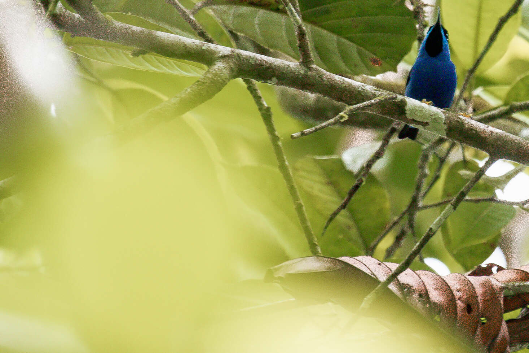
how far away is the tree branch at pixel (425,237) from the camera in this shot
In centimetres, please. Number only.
51.7
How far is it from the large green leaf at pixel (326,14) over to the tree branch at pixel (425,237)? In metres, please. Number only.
0.316
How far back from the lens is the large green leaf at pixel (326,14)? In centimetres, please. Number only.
75.1
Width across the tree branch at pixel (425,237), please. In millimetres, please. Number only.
5
